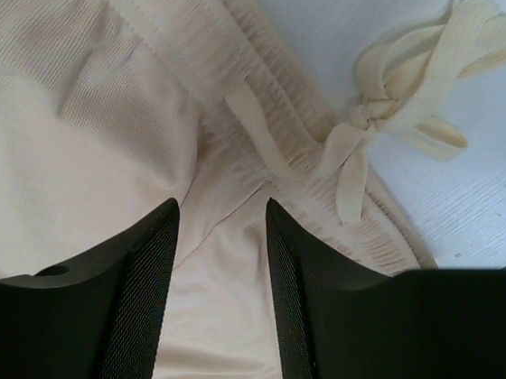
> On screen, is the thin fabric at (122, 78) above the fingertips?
Yes.
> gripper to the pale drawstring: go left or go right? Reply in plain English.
Confirmed: right.
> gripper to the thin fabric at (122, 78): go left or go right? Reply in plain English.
Confirmed: left.
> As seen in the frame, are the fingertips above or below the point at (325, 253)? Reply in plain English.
The fingertips appear above the point at (325, 253) in the frame.
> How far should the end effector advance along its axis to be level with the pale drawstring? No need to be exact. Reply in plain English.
About 5 centimetres, forward only.
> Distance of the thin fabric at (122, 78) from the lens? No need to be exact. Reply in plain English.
Depth: 15 centimetres.
